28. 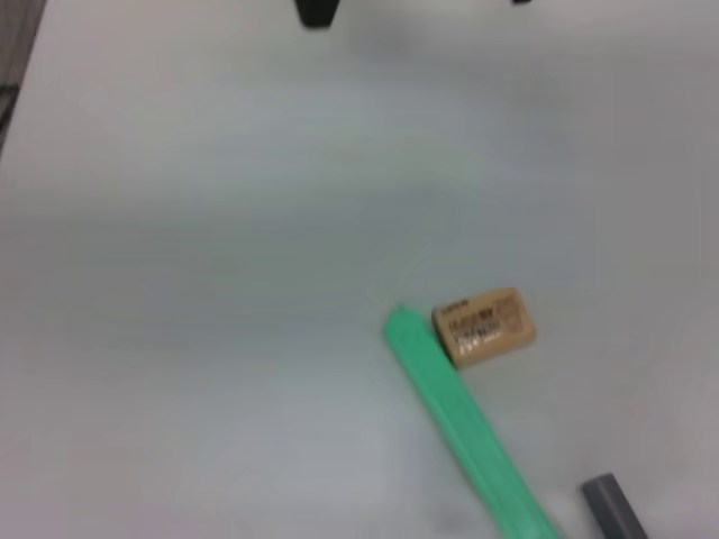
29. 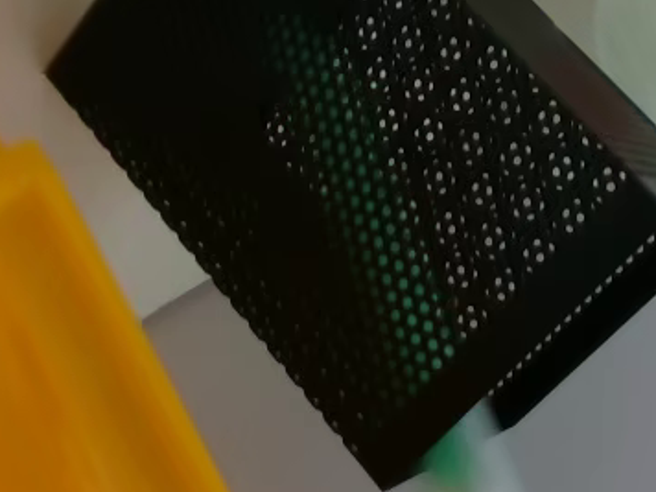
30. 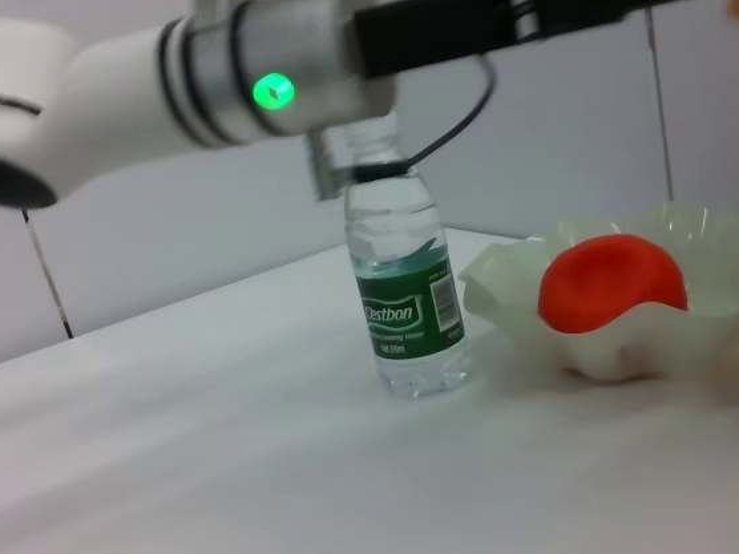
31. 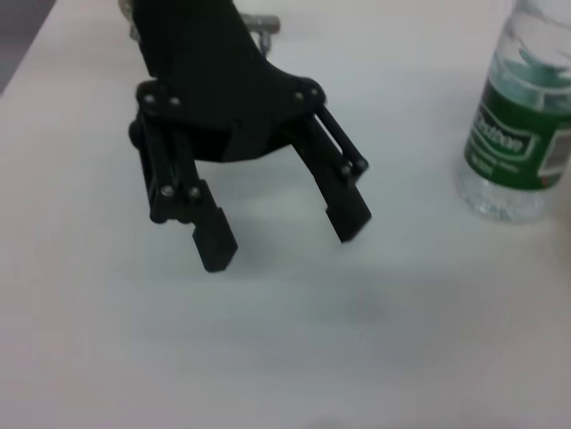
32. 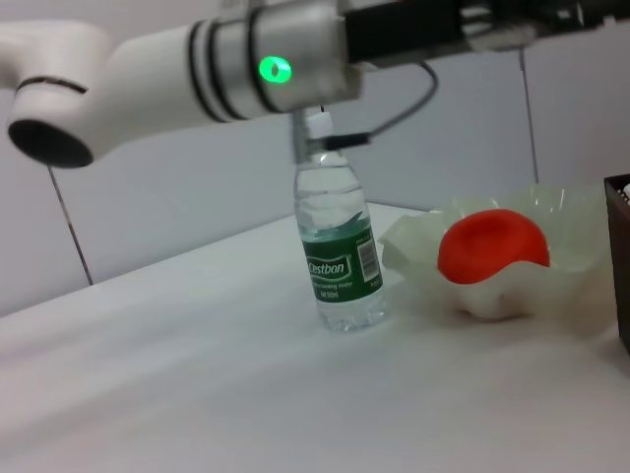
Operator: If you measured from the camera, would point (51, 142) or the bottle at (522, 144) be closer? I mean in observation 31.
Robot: bottle at (522, 144)
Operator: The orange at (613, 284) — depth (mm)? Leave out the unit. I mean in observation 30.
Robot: 464
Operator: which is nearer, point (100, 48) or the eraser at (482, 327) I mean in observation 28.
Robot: eraser at (482, 327)
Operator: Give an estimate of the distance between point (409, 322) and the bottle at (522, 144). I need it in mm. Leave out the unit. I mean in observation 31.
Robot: 117
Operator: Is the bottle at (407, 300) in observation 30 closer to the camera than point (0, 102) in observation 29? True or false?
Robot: False.
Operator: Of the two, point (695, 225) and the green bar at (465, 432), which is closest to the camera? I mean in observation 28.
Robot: green bar at (465, 432)
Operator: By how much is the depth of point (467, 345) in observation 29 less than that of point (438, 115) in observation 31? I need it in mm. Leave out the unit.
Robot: 242
